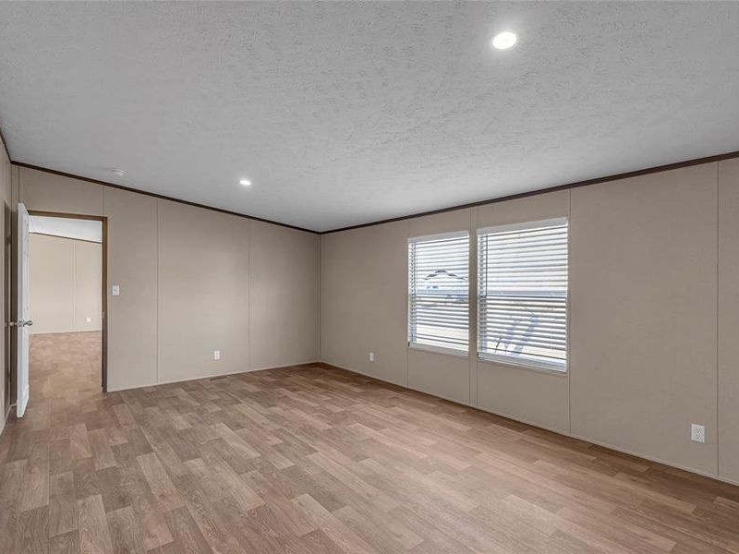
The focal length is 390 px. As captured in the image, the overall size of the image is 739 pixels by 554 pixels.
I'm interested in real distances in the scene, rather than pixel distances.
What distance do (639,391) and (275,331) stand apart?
4.91 meters

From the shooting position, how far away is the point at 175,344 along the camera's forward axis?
210 inches

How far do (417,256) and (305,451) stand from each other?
296cm

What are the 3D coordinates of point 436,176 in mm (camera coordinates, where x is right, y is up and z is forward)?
(631, 956, 3734)

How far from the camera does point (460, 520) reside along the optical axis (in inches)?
91.7

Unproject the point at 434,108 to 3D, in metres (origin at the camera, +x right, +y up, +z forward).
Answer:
(0.40, 1.06, 2.46)

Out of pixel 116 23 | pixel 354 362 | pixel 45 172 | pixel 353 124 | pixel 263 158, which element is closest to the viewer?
pixel 116 23

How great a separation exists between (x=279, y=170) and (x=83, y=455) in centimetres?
299

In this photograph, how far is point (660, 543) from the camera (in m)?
2.18

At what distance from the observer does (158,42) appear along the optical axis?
6.30 ft

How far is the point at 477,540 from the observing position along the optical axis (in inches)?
84.6

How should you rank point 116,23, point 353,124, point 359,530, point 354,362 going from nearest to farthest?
1. point 116,23
2. point 359,530
3. point 353,124
4. point 354,362

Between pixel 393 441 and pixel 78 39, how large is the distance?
140 inches

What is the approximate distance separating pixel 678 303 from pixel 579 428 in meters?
1.38

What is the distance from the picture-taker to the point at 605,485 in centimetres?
279

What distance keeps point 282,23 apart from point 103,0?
30.6 inches

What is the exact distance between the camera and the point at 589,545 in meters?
2.14

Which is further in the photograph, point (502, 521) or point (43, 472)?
point (43, 472)

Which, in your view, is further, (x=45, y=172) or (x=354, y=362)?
(x=354, y=362)

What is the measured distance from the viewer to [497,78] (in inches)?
82.8

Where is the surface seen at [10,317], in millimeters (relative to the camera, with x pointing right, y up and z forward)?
(-3854, -432, 3987)

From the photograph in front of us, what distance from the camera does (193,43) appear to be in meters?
1.92
